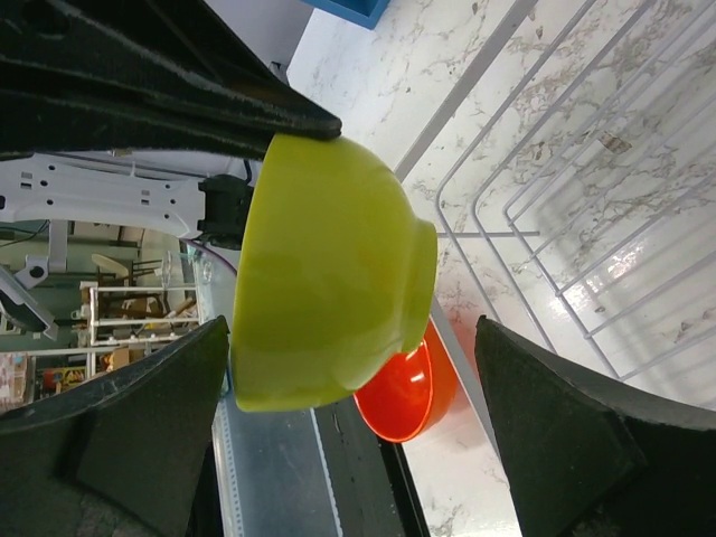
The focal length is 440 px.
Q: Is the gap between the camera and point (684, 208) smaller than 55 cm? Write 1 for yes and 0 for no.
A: 1
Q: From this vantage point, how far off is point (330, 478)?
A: The depth is 52.7 cm.
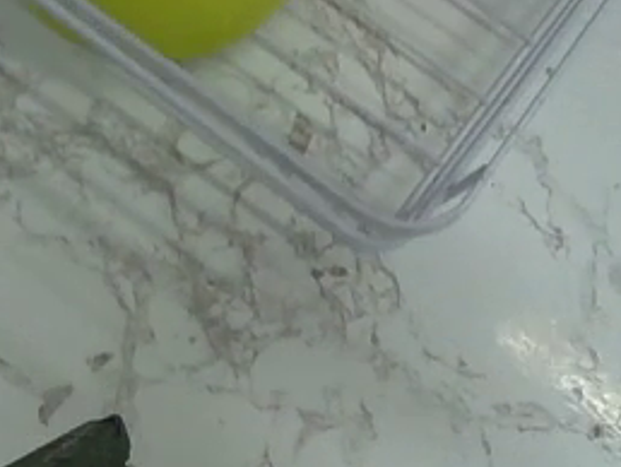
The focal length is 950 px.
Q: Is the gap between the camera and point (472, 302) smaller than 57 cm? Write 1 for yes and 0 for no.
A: 1
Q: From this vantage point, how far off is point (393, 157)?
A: The depth is 36.2 cm.
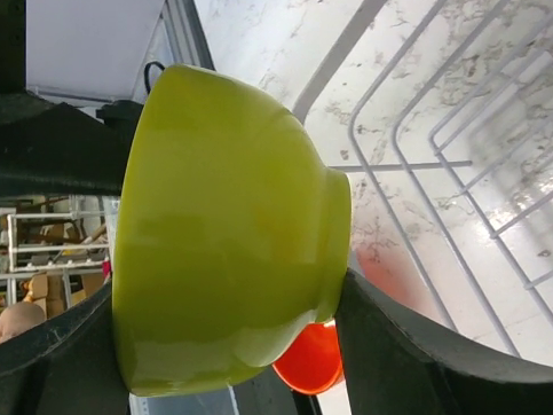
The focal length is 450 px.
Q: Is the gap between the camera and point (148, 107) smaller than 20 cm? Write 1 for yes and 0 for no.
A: 1
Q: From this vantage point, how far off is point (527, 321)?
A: The depth is 25.5 cm.
